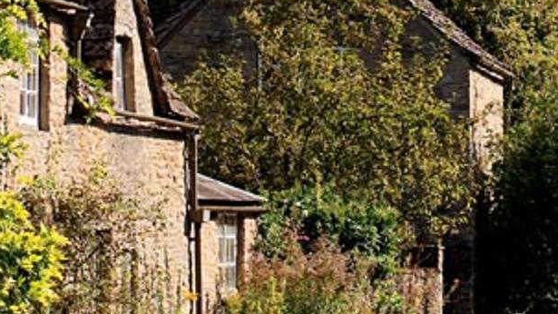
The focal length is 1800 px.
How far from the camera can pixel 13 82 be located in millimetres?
20819

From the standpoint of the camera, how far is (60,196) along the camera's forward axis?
71.7ft

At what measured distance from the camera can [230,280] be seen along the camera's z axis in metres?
29.8

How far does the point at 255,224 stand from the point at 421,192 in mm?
6705

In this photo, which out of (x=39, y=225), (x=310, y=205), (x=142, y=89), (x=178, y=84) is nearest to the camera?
(x=39, y=225)

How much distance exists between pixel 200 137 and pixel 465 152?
7.70 m

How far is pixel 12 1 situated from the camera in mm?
18670

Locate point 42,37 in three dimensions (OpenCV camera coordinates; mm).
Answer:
(-2770, -1397, 21098)

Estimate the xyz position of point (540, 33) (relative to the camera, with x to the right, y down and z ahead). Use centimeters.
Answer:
(749, -355, 5128)

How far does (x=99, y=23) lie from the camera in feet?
84.1

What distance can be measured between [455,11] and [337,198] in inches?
655

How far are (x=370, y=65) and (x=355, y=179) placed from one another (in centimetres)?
540

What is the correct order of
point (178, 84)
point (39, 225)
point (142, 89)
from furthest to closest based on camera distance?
point (178, 84)
point (142, 89)
point (39, 225)

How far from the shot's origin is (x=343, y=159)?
35641mm

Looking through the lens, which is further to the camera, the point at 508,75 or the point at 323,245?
the point at 508,75

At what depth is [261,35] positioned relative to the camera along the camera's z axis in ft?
119

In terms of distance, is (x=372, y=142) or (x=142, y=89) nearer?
(x=142, y=89)

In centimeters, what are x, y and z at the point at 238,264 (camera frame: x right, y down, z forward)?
(-69, 181, 3028)

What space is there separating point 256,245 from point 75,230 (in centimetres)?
921

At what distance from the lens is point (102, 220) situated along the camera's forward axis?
22.4 meters

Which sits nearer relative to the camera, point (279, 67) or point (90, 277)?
point (90, 277)

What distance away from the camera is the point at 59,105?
2242cm

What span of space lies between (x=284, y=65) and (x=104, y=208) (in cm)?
1368
